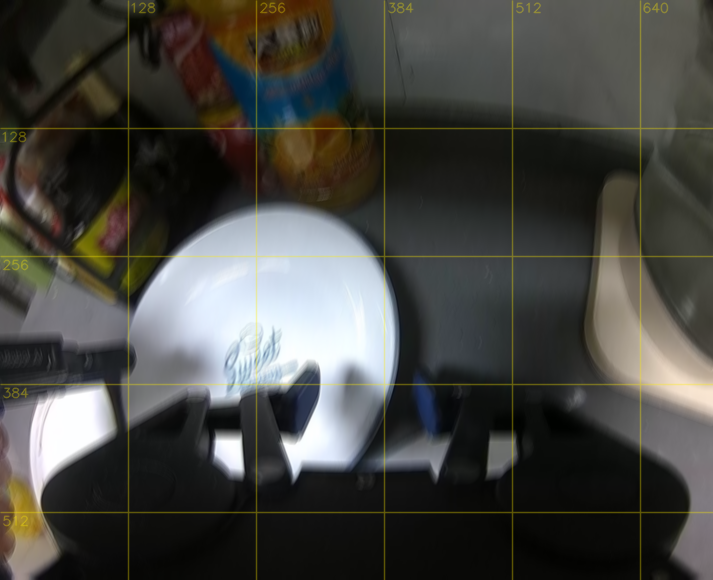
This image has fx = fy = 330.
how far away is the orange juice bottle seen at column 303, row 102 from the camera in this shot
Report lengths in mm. 161 mm
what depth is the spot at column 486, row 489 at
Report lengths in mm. 51 mm
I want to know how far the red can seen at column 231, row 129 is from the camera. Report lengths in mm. 210 mm
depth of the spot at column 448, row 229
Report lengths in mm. 221 mm
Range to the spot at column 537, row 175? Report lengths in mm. 227 mm
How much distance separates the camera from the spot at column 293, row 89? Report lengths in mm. 152 mm
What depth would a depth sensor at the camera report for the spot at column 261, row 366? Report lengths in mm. 199 mm
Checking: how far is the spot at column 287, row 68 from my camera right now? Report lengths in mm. 140 mm
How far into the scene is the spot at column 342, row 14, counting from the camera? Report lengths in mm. 169 mm
